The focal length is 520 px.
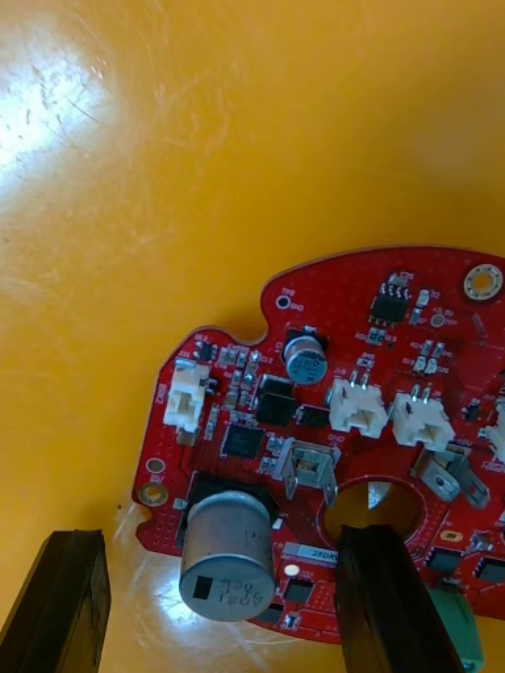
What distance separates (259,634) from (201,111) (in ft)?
0.361

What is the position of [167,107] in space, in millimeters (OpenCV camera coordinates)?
(-14, -38, 83)

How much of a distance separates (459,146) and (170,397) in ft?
0.213

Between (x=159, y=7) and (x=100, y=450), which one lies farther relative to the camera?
(x=100, y=450)

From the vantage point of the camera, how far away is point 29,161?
0.084 meters

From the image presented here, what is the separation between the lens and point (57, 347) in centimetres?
9.5

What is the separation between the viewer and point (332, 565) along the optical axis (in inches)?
4.22

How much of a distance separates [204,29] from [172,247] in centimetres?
3.6

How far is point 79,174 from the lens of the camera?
8.5 centimetres

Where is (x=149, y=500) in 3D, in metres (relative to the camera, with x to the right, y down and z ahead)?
(-0.019, 0.031, 0.098)

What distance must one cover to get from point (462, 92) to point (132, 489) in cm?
9.1

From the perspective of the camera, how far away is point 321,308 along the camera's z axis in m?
0.082

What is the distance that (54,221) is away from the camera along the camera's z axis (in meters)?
0.088

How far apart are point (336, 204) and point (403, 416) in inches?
1.48

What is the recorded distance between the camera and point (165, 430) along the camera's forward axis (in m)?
0.091

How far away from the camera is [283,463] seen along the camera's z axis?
0.310 ft

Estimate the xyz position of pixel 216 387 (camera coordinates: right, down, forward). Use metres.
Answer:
(-0.006, 0.008, 0.087)

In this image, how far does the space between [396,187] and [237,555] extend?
0.067 m

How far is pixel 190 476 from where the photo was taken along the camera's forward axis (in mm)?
96

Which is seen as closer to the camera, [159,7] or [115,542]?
[159,7]
